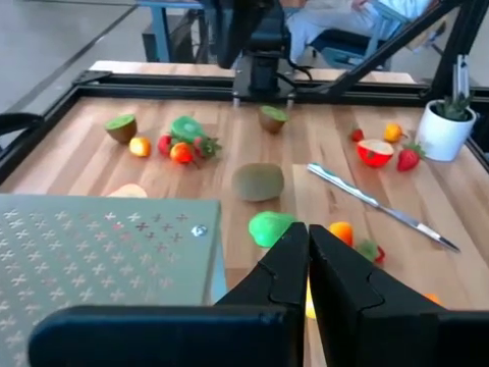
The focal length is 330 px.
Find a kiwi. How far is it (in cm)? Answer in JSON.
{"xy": [121, 127], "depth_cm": 51.7}
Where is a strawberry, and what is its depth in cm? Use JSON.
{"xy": [411, 154], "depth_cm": 50.9}
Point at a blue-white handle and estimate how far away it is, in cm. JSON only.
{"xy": [316, 168], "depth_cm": 49.8}
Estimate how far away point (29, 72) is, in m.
2.76
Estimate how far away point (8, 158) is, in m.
0.47
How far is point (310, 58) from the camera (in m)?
2.23
